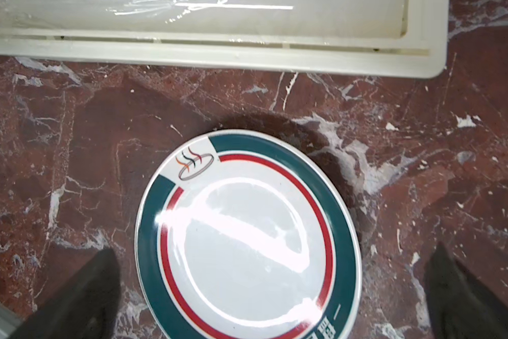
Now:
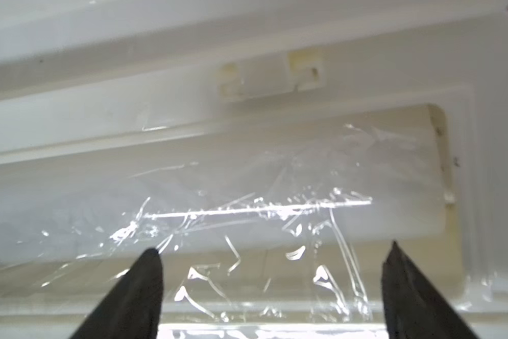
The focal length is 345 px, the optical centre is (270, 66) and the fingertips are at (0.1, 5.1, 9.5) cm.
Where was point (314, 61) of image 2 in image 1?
out of view
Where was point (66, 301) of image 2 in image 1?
[177, 31]
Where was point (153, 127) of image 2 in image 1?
out of view
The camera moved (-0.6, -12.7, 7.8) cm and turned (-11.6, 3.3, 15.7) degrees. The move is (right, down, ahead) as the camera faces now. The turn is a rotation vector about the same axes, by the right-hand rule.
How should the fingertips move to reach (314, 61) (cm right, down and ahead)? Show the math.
In image 1: out of view, so can't triangulate
Depth by eye ≈ 9.1 cm
Right of the camera = (x − centre x) × depth / focal length = (314 − 270) × 9.1 / 345 = 1.2 cm
Down from the camera = (y − centre y) × depth / focal length = (61 − 66) × 9.1 / 345 = -0.1 cm
Offset = (right, down, depth) − fingertips = (1.2, -0.1, 9.1) − (0.1, 5.1, 9.5) = (1.1, -5.2, -0.4) cm
Between the fingers? no
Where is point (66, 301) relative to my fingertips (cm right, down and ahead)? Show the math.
In image 1: (177, 31)
Lens distortion: small
With the camera's turn undone = (177, 31) rotated by (11.6, -3.3, -15.7) degrees = (136, -11)
Disparity in y = -11 − 301 = -312 px
Pixels from centre = -11 − 66 = -77 px
Depth = (focal length × move down − pixels from centre × move ahead) / disparity = (345 × (-12.7) − (-77) × 7.8) / (-312) = (-4381.5 − (-600.6)) / (-312) = -3780.9 / (-312) = 12.1 cm
Right of the camera ≈ -7.2 cm
Down from the camera ≈ 7.7 cm
Offset = (right, down, depth) − fingertips = (-7.2, 7.7, 12.1) − (0.1, 5.1, 9.5) = (-7.3, 2.6, 2.6) cm
Between the fingers? no
